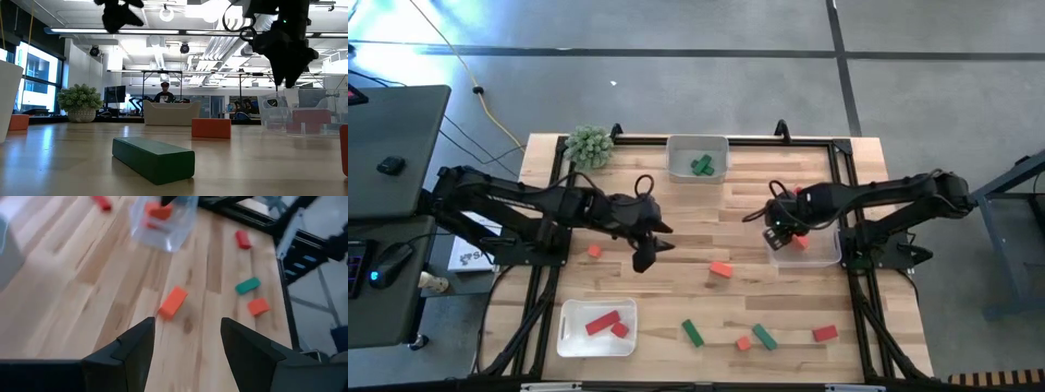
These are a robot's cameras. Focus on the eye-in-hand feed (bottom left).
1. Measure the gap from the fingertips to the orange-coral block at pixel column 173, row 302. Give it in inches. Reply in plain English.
approx 8.8 inches
